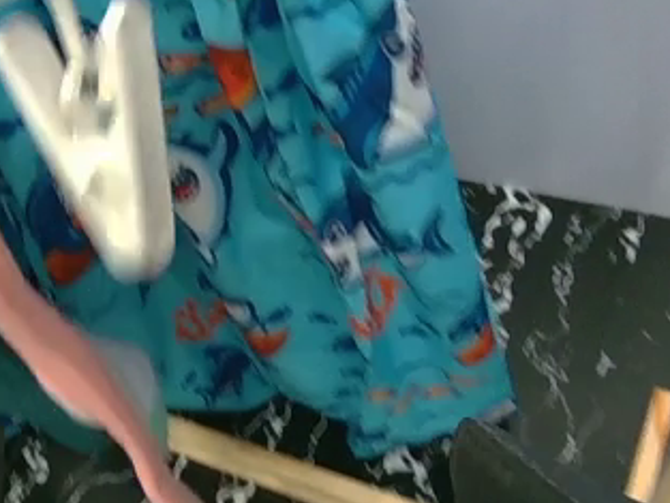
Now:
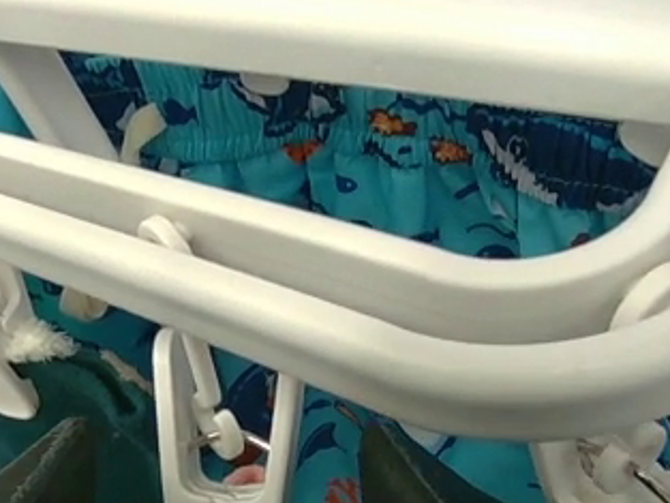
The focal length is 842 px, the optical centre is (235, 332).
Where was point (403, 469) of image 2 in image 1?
on the gripper
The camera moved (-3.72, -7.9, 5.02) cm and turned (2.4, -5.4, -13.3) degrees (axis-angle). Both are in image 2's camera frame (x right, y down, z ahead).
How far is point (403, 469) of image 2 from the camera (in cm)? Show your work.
Match in image 1: it moves with the camera, so can't triangulate
Depth by eye ≈ 11.5 cm
